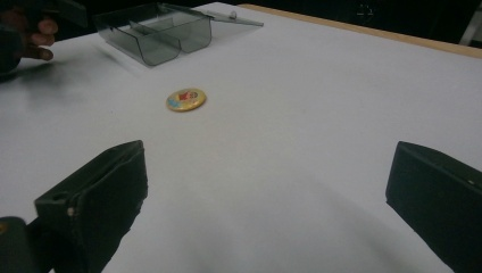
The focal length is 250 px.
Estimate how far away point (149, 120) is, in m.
0.257
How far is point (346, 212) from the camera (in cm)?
16.3
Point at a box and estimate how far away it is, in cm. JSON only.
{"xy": [156, 34], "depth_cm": 33.9}
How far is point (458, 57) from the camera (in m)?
0.321
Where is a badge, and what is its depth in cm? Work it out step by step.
Position in the image: (187, 100)
Edge pixels: (166, 103), (206, 96)
Apparent size = √((206 − 166)² + (103 − 96)²) = 41 px
Actual size ≈ 4.5 cm
Distance = focal length × actual size ÷ apparent size = 250 × 4.5 ÷ 41 = 27.4 cm
